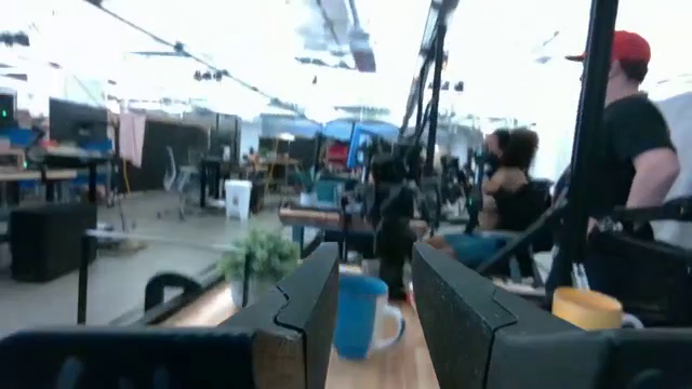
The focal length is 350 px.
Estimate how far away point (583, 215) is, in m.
0.70
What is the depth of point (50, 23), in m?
4.27
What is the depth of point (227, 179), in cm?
552.4
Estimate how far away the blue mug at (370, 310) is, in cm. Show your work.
Real size ~ 11.1 cm
Edge pixels: (366, 357), (374, 277)
Size in pixels = sqrt((374 - 366)**2 + (357 - 277)**2) = 80 px
Depth = focal length * real size / size in pixels = 350 * 11.1 / 80 = 48.6 cm
